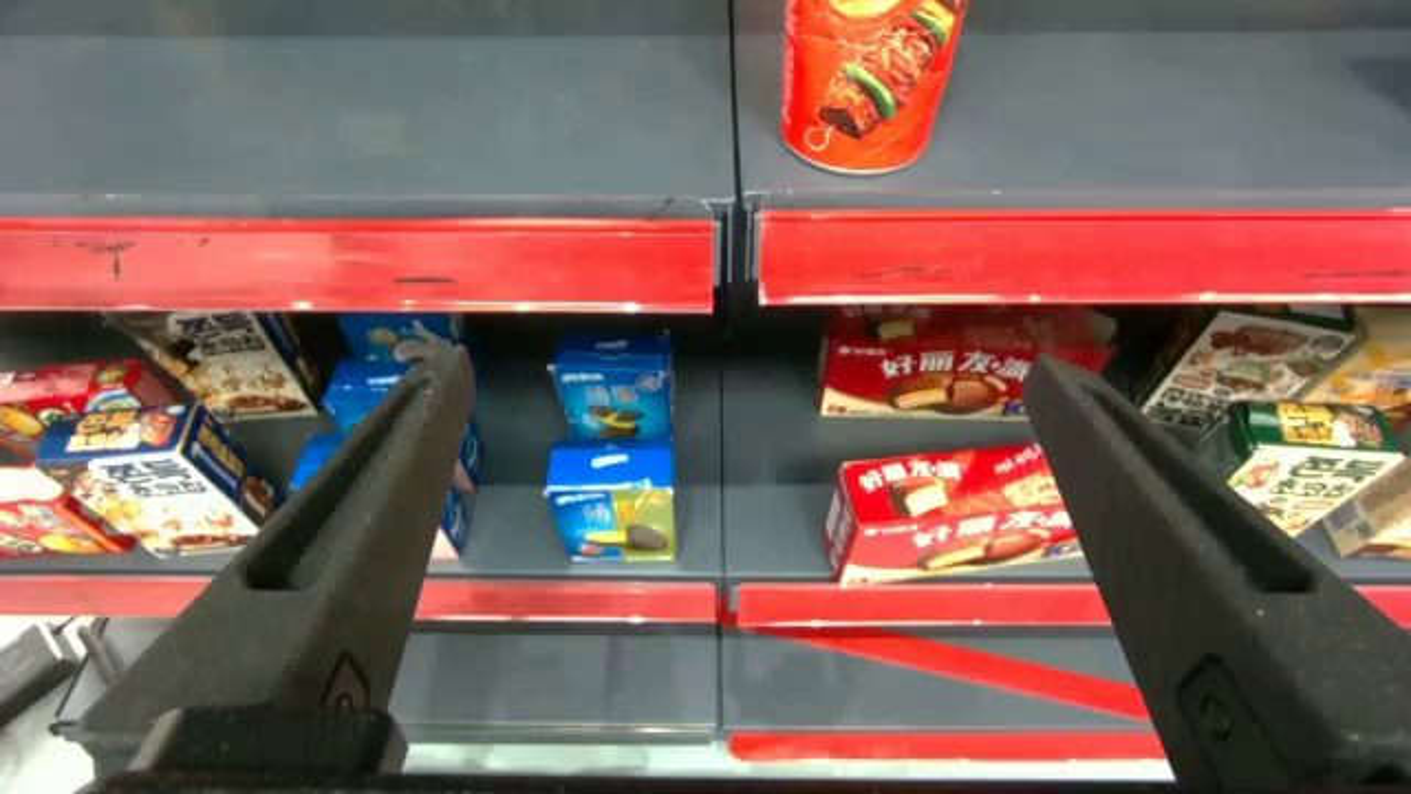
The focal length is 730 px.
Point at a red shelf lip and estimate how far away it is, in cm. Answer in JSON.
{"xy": [629, 265], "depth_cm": 30.9}
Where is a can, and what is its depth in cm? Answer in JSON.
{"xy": [869, 47], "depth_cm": 27.4}
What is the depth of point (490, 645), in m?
1.010
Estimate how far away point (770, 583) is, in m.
0.647
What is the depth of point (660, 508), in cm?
57.5
